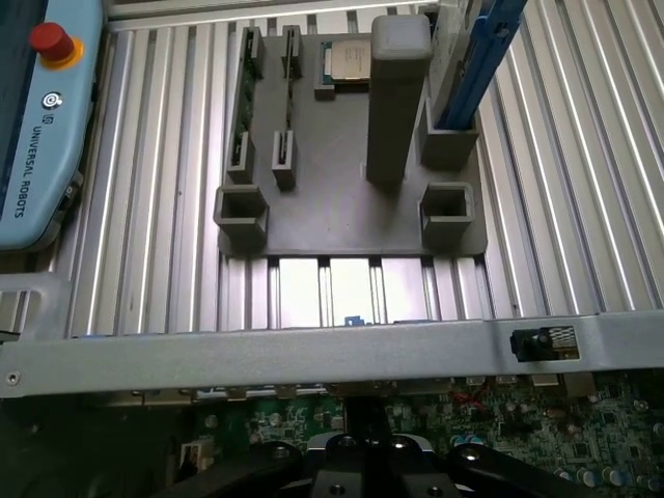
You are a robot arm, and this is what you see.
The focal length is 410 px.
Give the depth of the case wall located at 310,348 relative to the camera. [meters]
About 0.125 m

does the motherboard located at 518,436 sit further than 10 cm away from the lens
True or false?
True

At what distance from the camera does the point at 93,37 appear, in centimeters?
About 35.9 cm

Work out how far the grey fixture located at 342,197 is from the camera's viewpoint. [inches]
About 13.0 in

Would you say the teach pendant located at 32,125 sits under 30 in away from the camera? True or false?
True

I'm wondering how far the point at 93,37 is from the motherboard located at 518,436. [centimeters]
About 46.0 cm

